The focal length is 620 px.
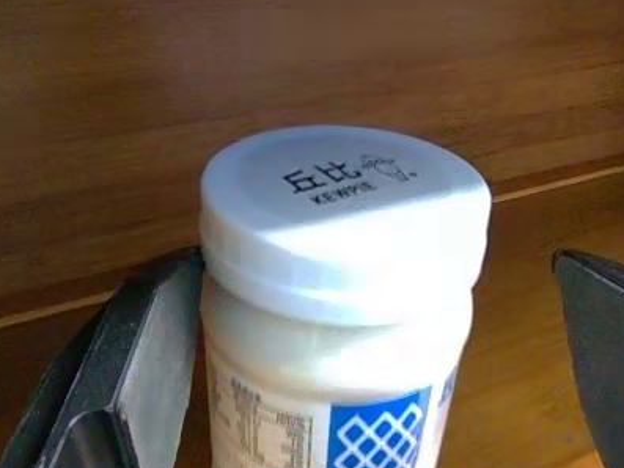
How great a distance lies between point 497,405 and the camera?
0.192 m

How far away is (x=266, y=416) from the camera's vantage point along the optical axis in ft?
0.375

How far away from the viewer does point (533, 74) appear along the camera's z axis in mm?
303

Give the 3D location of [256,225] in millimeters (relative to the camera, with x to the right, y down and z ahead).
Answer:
(-9, -1, 101)

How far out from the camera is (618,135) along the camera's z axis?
0.358 metres

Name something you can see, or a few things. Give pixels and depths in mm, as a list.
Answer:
- squat white plastic jar (340, 314): 100 mm

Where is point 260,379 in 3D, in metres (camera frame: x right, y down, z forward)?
(-0.009, 0.025, 0.110)

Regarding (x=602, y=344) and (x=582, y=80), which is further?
(x=582, y=80)

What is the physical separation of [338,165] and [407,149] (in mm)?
17

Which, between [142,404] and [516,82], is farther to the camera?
[516,82]

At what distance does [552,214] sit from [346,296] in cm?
25.0

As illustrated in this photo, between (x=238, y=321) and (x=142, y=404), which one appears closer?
(x=142, y=404)

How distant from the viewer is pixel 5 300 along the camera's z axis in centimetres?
22.7

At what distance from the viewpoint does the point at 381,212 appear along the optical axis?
0.351 feet

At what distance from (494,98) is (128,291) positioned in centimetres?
24.9

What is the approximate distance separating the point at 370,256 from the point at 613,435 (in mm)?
44

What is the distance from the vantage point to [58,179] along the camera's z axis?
21.6 centimetres

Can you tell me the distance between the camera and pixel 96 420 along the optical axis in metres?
0.069
